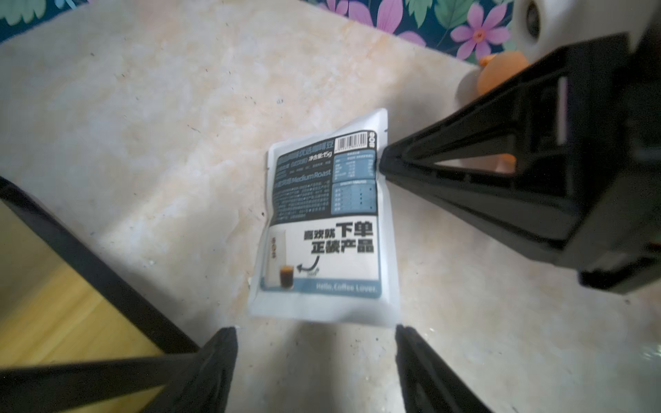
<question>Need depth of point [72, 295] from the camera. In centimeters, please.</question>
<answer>Point [72, 295] sits about 14.5 centimeters away.</answer>
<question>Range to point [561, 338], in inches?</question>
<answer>Roughly 5.7 inches from the viewpoint.</answer>
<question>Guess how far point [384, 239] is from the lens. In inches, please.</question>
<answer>Approximately 4.8 inches.</answer>
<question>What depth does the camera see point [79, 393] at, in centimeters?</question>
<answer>Roughly 6.7 centimeters from the viewpoint.</answer>
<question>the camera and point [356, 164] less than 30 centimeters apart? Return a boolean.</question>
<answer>True</answer>
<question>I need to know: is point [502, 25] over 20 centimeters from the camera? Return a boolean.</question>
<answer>True</answer>
